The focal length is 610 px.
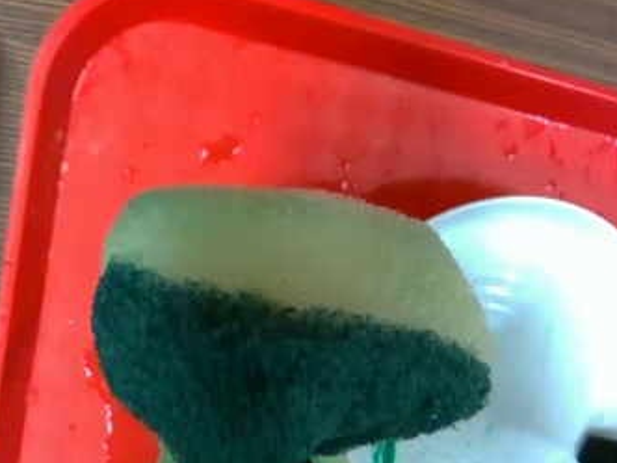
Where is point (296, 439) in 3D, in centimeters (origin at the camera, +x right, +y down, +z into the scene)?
(-0.2, 2.5, 7.2)

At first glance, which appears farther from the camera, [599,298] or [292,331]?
[599,298]

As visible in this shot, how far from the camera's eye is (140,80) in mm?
201

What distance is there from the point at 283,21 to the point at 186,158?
0.057 metres

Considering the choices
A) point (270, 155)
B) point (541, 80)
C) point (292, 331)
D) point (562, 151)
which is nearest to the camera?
point (292, 331)

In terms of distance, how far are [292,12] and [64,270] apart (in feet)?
0.385

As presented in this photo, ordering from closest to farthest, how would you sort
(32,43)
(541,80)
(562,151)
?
(32,43)
(541,80)
(562,151)

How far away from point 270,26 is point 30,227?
0.345 ft

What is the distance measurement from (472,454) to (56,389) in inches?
7.19

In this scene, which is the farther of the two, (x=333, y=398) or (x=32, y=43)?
(x=32, y=43)

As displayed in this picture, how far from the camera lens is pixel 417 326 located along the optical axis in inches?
2.88

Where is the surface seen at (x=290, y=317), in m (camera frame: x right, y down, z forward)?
(-0.002, 0.010, 0.068)

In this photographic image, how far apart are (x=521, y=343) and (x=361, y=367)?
221 millimetres

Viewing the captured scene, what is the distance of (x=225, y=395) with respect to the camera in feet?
0.223

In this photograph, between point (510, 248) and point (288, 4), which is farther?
point (510, 248)

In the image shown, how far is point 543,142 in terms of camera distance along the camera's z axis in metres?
0.263

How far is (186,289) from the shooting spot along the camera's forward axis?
6.7 centimetres

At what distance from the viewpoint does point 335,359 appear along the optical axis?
70 mm

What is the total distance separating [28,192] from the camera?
18.3cm

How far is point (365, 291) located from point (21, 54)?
16.7 centimetres

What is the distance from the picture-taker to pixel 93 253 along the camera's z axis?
205mm

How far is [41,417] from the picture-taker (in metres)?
0.208

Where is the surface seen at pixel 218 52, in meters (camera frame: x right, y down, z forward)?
(-0.032, -0.062, 0.209)
